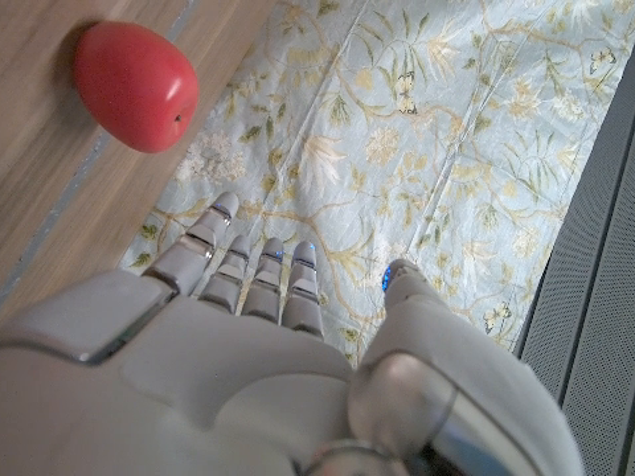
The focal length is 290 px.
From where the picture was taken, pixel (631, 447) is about 1108 millimeters away.
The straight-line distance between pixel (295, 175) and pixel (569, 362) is 1354 millimeters.
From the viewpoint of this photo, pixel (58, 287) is 305 millimeters away.
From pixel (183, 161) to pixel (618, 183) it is 1861 millimeters.
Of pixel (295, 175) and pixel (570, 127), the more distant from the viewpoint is pixel (570, 127).
